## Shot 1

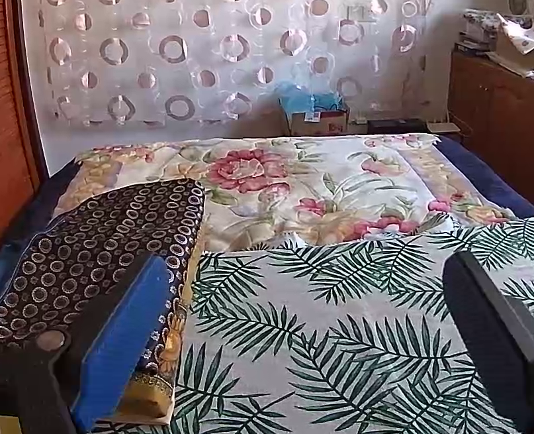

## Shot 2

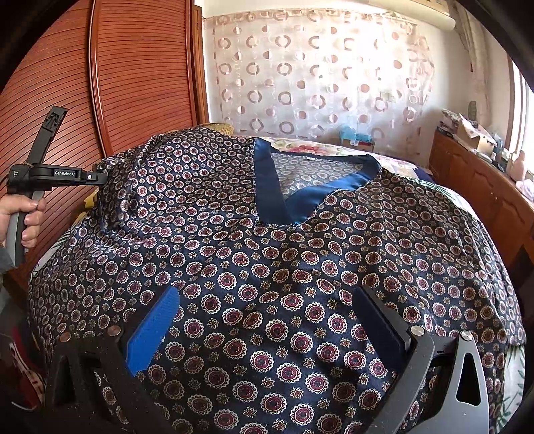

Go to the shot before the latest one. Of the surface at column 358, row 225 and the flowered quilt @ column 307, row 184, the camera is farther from the flowered quilt @ column 307, row 184.
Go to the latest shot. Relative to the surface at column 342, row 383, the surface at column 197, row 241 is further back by 4.1 inches.
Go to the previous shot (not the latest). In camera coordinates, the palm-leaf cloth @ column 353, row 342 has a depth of 14.4 inches.
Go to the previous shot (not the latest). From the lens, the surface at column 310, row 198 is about 43.6 inches away.
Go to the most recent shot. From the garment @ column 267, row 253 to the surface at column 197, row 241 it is 2.8 inches.
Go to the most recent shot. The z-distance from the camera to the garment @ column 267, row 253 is 6.9 inches.
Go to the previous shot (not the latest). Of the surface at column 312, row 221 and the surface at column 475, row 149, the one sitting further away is the surface at column 475, row 149.
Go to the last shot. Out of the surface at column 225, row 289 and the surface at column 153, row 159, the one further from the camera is the surface at column 153, row 159.
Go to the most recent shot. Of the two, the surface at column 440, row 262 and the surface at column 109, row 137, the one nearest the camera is the surface at column 440, row 262.
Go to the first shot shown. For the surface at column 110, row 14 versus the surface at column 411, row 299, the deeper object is the surface at column 110, row 14.
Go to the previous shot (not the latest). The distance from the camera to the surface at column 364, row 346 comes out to 14.2 inches.
